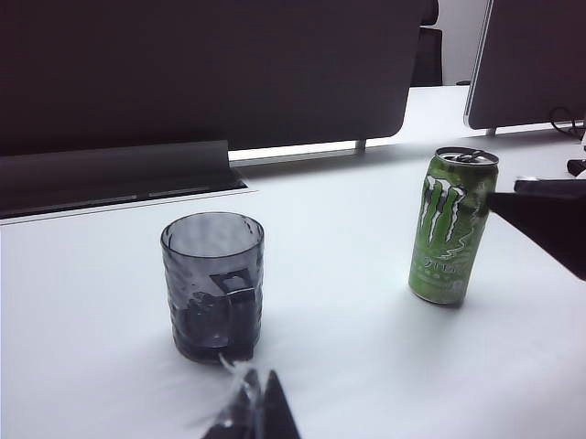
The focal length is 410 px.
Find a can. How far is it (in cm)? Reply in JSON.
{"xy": [461, 177], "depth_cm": 34.1}
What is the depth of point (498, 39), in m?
0.931
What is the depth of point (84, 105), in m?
0.609
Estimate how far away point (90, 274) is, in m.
0.427
